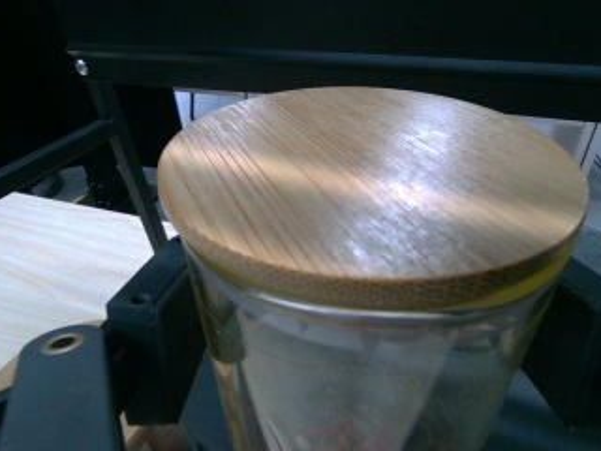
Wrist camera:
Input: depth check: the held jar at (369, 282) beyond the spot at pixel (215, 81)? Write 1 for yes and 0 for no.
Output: 0
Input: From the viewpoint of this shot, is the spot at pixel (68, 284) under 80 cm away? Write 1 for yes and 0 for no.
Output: 1
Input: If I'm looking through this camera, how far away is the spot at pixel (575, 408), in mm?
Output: 71 mm
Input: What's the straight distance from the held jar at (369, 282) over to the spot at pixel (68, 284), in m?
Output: 0.361 m
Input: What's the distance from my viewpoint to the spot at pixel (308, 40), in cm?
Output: 17.8 cm
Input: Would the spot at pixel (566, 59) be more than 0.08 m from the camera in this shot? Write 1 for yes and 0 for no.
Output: 1
